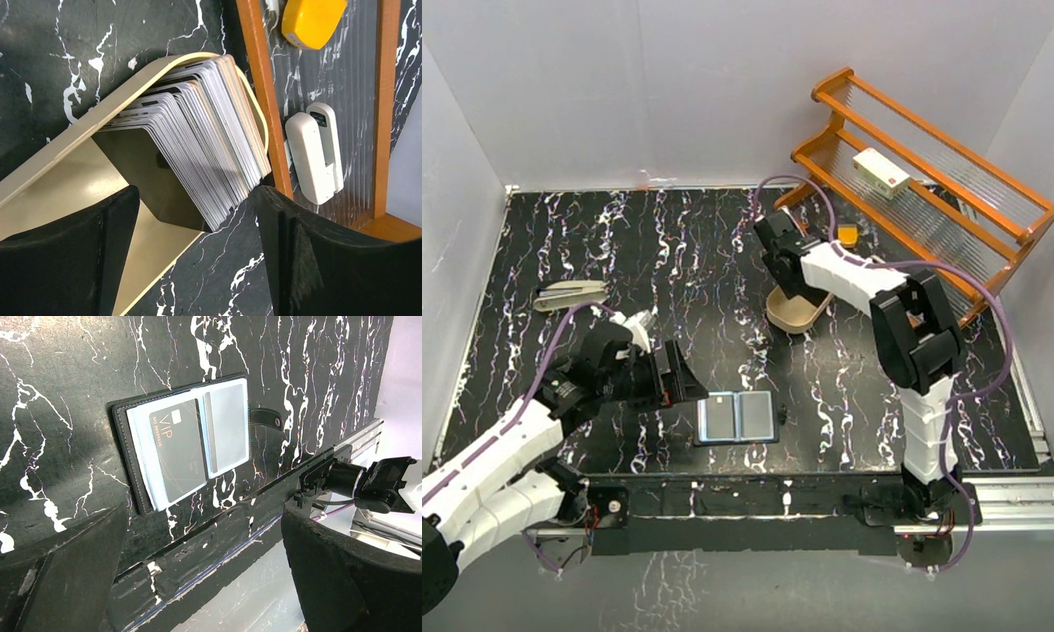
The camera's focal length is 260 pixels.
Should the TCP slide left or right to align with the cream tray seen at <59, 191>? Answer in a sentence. Measured against the claw, the cream tray seen at <59, 191> lies left.
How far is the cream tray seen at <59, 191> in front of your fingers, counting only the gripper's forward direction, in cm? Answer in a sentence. To be level with the cream tray seen at <59, 191>, the gripper must still advance 0.6 cm.
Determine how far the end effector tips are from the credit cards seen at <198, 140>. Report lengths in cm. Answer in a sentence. The credit cards seen at <198, 140> sit 2.9 cm from the gripper's fingertips.
